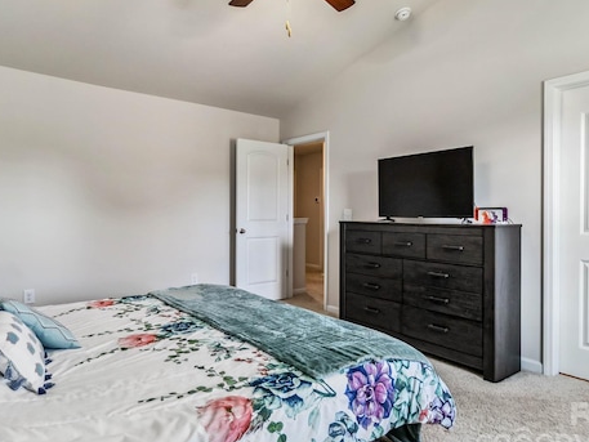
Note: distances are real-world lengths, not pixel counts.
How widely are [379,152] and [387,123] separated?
0.29 meters

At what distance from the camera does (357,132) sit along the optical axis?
12.9ft

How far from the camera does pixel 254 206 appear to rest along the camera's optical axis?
4555 mm

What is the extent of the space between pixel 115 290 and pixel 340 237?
2271 mm

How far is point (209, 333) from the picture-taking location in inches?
69.3

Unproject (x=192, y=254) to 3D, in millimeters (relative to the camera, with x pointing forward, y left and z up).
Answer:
(4260, 1144, -369)

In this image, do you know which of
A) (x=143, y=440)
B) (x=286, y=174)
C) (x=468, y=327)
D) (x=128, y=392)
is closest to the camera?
(x=143, y=440)

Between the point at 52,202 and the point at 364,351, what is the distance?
315 cm

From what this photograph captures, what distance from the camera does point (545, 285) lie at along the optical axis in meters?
2.70

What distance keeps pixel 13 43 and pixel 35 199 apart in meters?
1.27

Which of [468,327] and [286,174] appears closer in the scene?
[468,327]

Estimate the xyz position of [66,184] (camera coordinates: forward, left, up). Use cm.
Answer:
(345, 210, 34)

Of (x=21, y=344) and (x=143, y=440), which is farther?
(x=21, y=344)

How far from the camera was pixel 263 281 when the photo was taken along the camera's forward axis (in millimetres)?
4640

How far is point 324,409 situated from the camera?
4.28 feet

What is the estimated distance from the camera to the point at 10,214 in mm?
3178

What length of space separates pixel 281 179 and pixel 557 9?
3122mm

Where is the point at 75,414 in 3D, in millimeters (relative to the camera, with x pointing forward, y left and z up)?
(1083, 615, -540)

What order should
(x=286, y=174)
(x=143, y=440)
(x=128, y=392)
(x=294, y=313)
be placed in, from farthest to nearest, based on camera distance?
(x=286, y=174), (x=294, y=313), (x=128, y=392), (x=143, y=440)

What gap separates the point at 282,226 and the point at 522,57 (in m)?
3.04

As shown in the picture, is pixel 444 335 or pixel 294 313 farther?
pixel 444 335

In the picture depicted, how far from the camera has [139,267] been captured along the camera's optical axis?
389 centimetres

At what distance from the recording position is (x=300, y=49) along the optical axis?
3.57 meters
